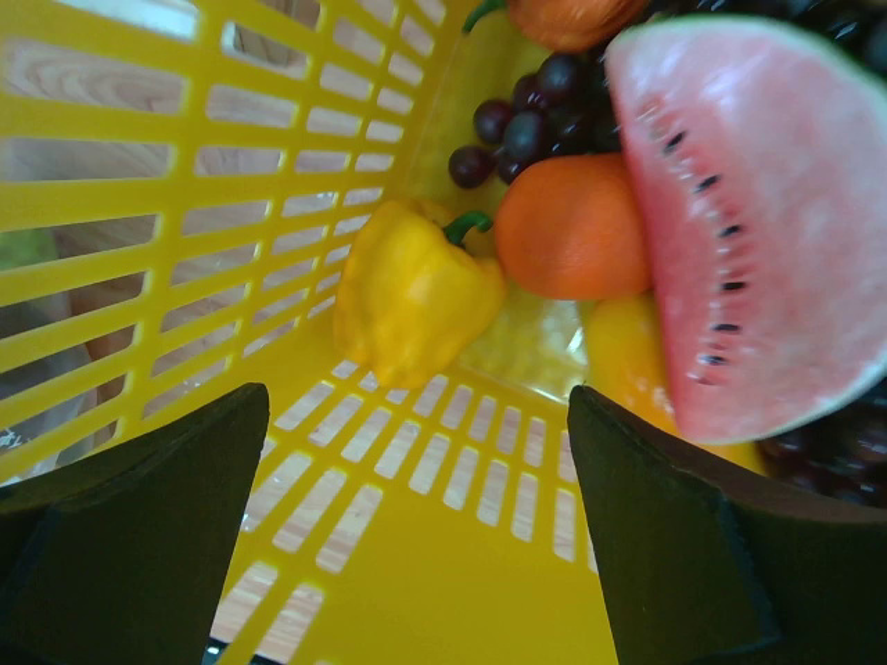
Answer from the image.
The Euclidean distance from the gripper fingertips to the yellow plastic lattice basket at pixel x=180, y=197 is 0.080 m.
The yellow pepper at pixel x=413, y=298 lies ahead of the gripper tips, along the gripper axis, by 0.075 m.
To line up with the round orange toy fruit at pixel x=568, y=232, the gripper must shift right.
From the viewpoint of this photo, the round orange toy fruit at pixel x=568, y=232 is 0.205 m away.
The lateral shift required before the jaws line up with the yellow pepper at pixel x=413, y=298 is 0.004 m left.
